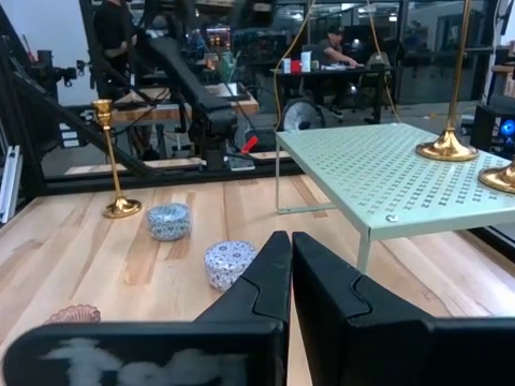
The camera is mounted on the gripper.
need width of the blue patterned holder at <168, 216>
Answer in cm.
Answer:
5.9cm
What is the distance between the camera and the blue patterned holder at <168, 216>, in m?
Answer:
Somewhere near 0.512m.
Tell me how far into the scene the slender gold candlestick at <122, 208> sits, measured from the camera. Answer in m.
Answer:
Roughly 0.619m.
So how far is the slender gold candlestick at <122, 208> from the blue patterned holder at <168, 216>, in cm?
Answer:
Close to 15.5cm.
